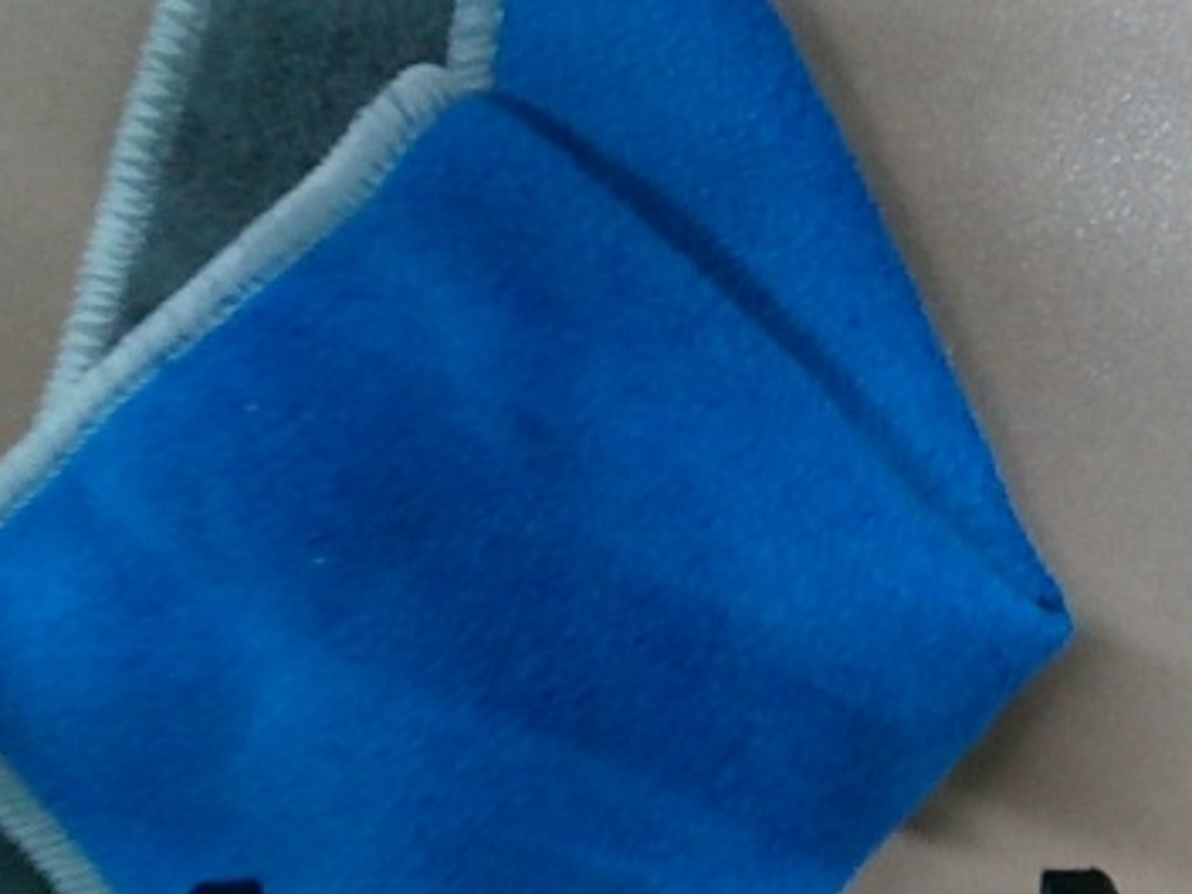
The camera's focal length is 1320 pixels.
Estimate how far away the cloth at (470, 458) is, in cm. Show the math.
Real size ≈ 13.4 cm
Edge pixels: (80, 280), (1004, 703)
Size in the image = √((1004 - 80)² + (703 - 280)²) = 1016 px
Distance from the camera = focal length × real size / size in the image = 1320 × 13.4 / 1016 = 17.4 cm
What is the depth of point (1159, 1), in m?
0.154
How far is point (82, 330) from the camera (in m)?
0.175
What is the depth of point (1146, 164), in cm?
15.9
